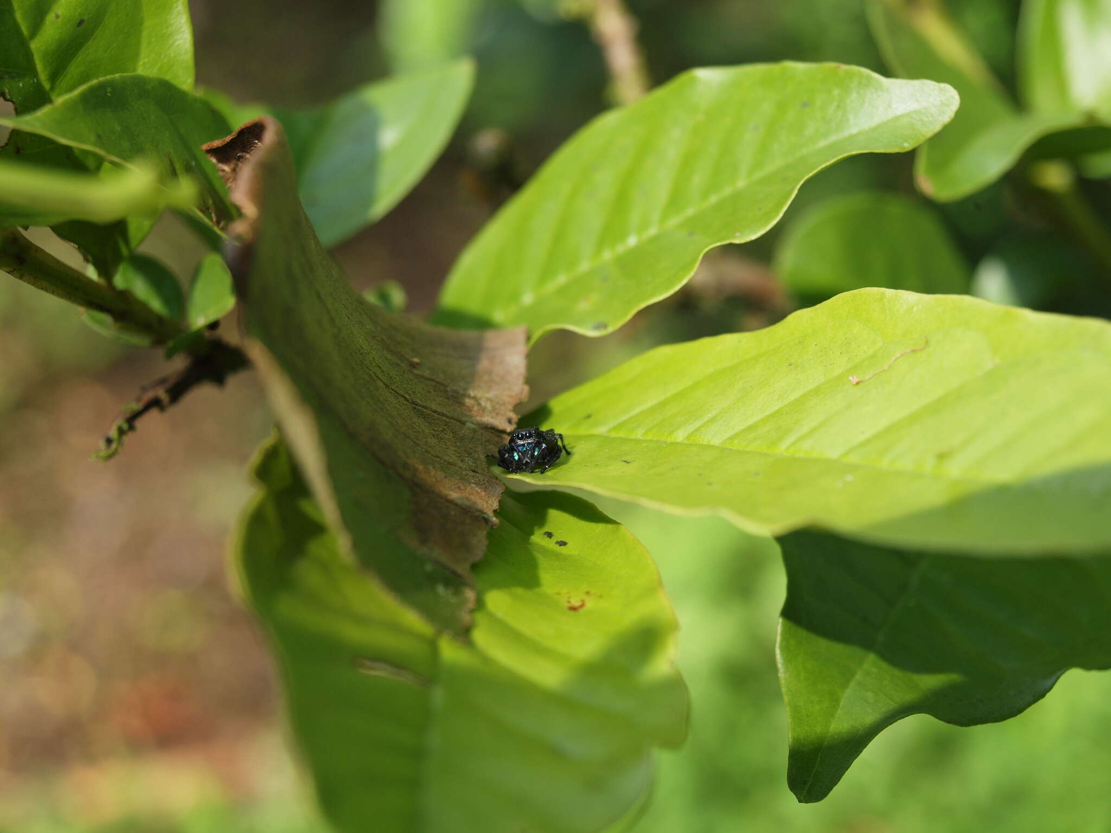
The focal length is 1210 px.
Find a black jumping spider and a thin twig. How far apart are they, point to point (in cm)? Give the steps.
Black jumping spider: at (531, 450), depth ~ 13.8 cm
Thin twig: at (173, 390), depth ~ 15.9 cm
Gap across the image ~ 4.8 cm
Depth gap = 15.9 - 13.8 = 2.1 cm
Straight-line distance = sqrt(gap across the image**2 + depth gap**2) = sqrt(4.8**2 + 2.1**2) = 5.2 cm
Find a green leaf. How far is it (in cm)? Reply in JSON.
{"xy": [674, 188], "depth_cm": 16.4}
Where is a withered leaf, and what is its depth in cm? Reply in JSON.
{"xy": [370, 392], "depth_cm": 12.5}
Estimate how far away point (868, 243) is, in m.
0.222
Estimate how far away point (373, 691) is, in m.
0.116
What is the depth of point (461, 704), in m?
0.118
